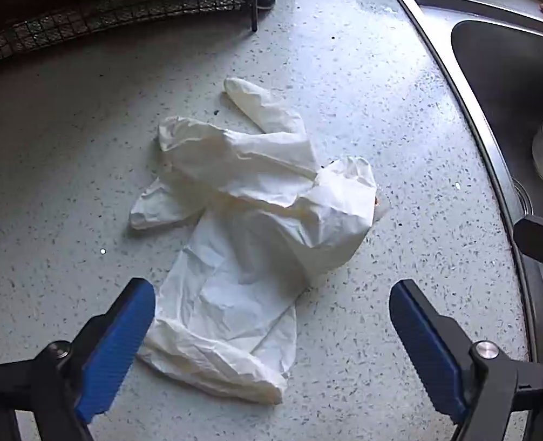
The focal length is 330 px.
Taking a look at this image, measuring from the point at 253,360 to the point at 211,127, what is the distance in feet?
0.36

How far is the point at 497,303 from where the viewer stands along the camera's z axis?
0.17 m

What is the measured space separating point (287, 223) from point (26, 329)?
0.17 meters

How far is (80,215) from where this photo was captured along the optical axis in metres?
0.17

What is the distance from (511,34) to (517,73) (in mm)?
95

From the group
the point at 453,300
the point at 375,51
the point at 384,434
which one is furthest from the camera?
the point at 375,51

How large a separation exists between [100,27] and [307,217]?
0.673 feet

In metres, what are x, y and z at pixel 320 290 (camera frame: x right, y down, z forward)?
(0.025, 0.036, 0.167)

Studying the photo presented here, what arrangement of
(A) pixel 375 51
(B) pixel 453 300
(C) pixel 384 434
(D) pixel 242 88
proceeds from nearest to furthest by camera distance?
(C) pixel 384 434 < (B) pixel 453 300 < (D) pixel 242 88 < (A) pixel 375 51

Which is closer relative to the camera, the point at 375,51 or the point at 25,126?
the point at 25,126

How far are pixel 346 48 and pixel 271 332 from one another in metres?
0.20

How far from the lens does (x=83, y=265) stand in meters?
0.16

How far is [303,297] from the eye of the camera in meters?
0.17

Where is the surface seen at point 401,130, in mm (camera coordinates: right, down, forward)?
(87, -58, 200)

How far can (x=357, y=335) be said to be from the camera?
0.527 ft

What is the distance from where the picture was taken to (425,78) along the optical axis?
0.714 ft

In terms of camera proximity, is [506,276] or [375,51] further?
[375,51]

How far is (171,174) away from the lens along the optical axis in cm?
16.6

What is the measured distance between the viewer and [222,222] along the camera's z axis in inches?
6.53

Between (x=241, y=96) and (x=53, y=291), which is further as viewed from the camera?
(x=241, y=96)

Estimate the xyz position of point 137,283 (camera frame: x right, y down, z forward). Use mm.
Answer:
(-46, 23, 107)

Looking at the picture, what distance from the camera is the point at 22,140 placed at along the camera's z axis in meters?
0.18

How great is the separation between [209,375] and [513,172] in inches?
20.76
